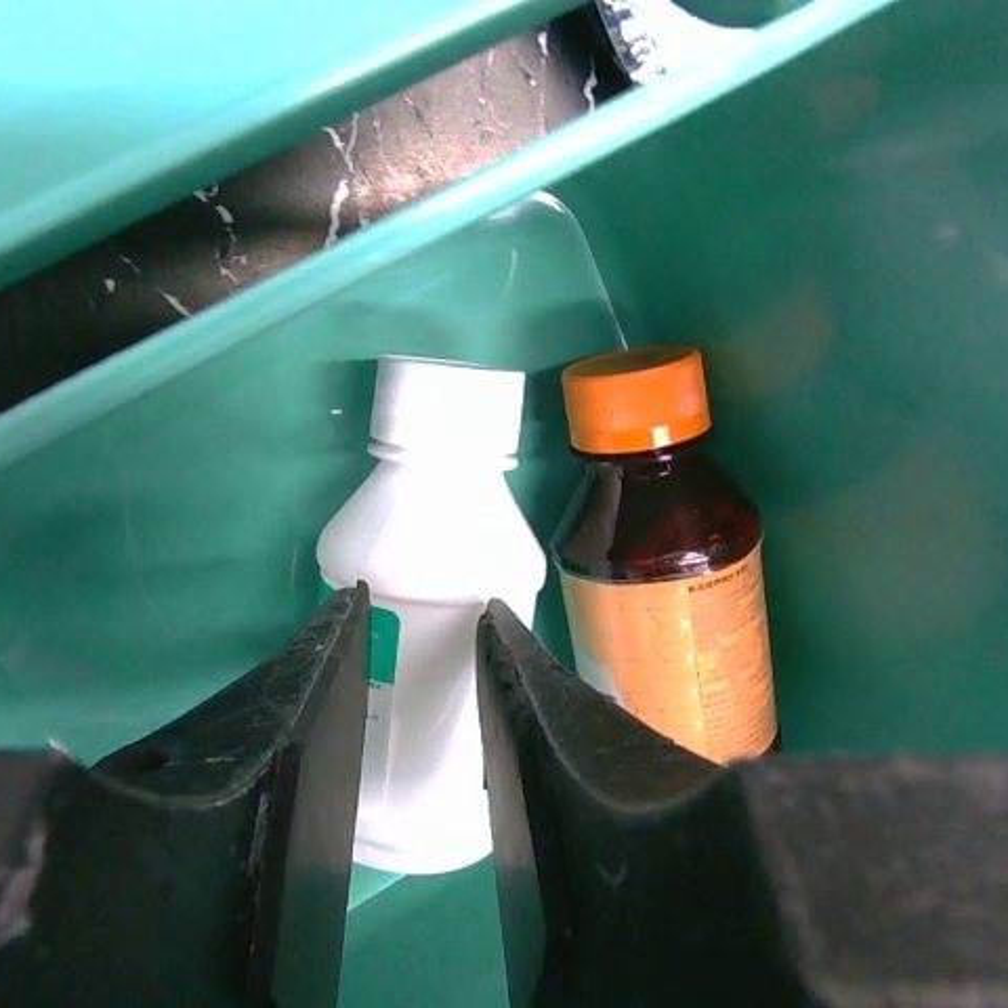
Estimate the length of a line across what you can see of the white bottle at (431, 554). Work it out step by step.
Real size ≈ 9.7 cm
Edges: (431, 362), (431, 872)
Apparent size = 872 − 362 = 510 px
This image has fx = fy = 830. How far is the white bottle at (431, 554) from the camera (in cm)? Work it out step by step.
Depth = focal length × real size ÷ apparent size = 830 × 9.7 ÷ 510 = 15.8 cm
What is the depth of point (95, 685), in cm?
18.0
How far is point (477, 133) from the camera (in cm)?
17.5
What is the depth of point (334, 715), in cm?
10.1
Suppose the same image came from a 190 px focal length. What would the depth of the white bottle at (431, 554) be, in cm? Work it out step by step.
Depth = focal length × real size ÷ apparent size = 190 × 9.7 ÷ 510 = 3.6 cm
